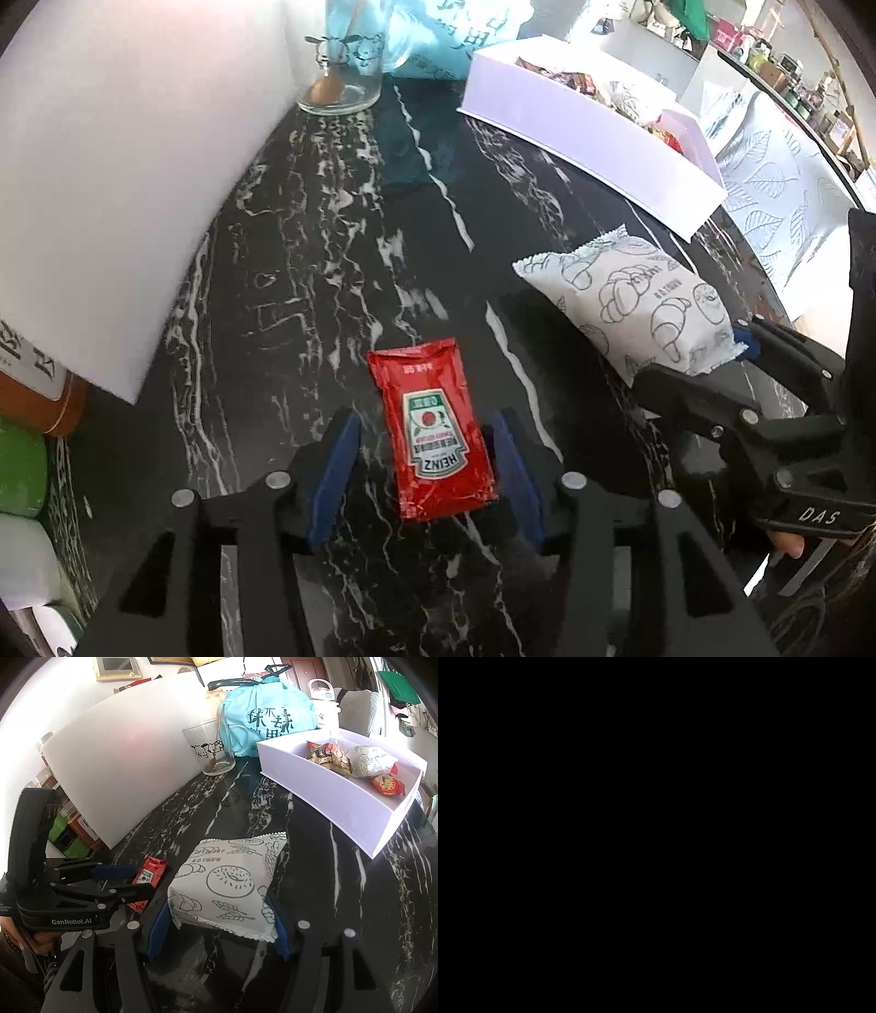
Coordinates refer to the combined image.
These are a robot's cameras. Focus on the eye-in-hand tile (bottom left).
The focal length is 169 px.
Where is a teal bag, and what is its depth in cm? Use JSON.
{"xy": [268, 720], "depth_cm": 22.1}
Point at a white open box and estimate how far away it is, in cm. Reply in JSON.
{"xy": [329, 796], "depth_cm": 14.6}
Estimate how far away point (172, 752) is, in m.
0.28
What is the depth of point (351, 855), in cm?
12.7
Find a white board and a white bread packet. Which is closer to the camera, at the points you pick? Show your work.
White board: at (123, 767), depth ≈ 23.4 cm
White bread packet: at (227, 879), depth ≈ 9.2 cm
Compare the depths: 9.2 < 23.4
Closer: white bread packet
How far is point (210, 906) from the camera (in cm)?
9.0
